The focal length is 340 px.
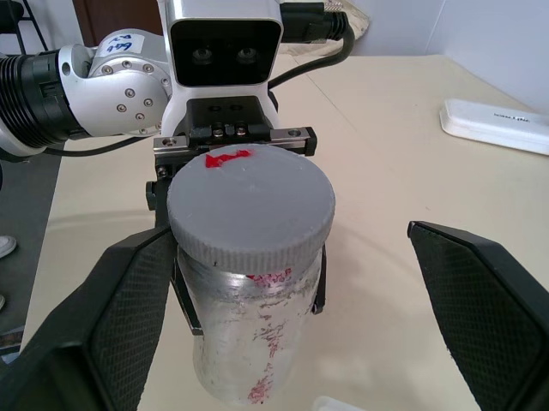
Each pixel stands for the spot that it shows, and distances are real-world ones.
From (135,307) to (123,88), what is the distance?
175mm

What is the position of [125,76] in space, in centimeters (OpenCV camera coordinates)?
(-8.6, -7.8, 20.3)

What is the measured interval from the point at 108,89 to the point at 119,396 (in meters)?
0.19

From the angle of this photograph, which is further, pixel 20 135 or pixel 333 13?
pixel 20 135

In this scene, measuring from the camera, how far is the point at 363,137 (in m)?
0.48

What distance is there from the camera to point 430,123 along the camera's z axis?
0.54 meters

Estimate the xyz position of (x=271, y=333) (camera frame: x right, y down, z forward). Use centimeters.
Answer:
(0.1, 4.1, 10.9)

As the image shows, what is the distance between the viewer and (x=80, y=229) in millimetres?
327

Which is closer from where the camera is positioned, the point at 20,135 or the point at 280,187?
the point at 280,187

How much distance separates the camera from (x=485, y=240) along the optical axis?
0.08m

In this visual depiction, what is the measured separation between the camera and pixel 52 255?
12.03 inches

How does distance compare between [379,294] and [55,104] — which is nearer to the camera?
[55,104]

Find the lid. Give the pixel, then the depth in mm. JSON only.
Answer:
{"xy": [251, 205], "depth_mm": 94}

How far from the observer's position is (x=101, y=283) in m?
0.07

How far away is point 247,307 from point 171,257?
0.084 feet

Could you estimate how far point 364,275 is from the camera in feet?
1.01

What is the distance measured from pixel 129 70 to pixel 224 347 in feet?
0.56

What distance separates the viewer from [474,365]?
0.238ft
